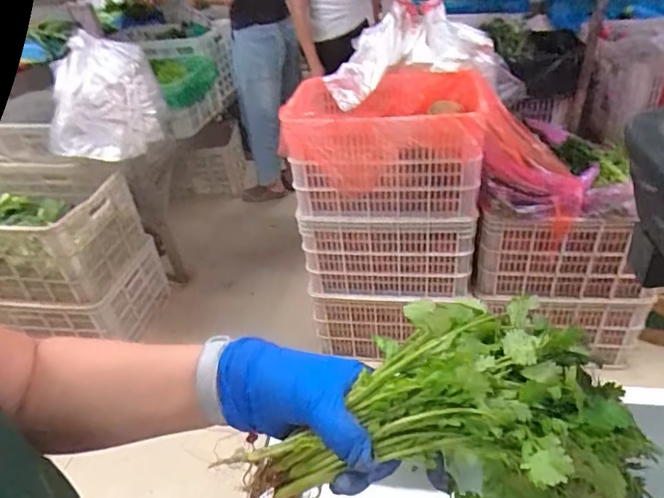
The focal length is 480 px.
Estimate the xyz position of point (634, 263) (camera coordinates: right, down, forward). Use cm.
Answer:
(84.7, 4.1, 132.2)

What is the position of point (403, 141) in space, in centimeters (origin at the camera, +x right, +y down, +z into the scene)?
(17.3, -26.1, 115.1)

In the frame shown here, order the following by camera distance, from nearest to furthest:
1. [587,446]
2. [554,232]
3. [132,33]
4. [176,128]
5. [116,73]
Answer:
[587,446], [554,232], [116,73], [176,128], [132,33]

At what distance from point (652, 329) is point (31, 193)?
2183 mm

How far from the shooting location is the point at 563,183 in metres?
1.22

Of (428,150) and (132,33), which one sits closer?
(428,150)

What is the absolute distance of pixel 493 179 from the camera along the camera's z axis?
4.034 feet

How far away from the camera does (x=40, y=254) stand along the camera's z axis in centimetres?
146.7

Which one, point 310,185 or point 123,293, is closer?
point 310,185

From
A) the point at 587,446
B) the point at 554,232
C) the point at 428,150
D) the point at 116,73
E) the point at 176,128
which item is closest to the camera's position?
the point at 587,446

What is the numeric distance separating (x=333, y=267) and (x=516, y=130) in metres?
0.65

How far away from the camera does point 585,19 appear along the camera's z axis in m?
1.51

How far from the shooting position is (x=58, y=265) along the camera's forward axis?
1.47 metres

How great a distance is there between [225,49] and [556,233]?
172.5 cm

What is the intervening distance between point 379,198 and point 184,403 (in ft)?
3.29

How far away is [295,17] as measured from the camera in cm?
210.7

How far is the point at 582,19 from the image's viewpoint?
1.48 metres

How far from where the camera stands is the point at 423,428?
0.29m

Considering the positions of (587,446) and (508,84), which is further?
(508,84)

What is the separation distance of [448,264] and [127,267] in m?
1.11

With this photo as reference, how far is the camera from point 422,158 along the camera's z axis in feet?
3.90

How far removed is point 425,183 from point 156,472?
1076 mm

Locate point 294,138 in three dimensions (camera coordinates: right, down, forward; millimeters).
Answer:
(-93, -274, 1180)
